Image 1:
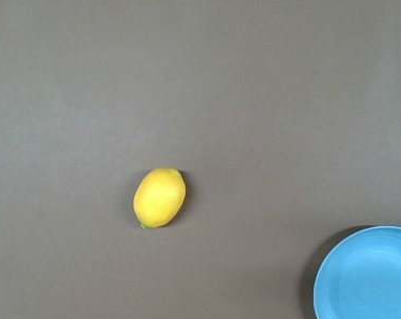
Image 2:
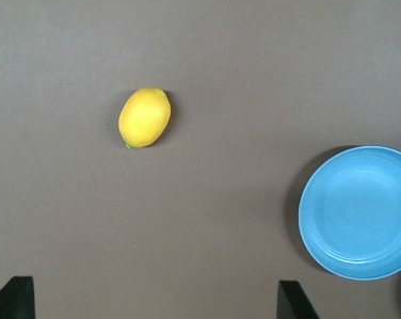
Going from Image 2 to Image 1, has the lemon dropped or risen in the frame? dropped
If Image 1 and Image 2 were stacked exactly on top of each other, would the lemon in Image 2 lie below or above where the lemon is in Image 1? above
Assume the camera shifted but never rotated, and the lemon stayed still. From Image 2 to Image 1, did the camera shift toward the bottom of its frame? no
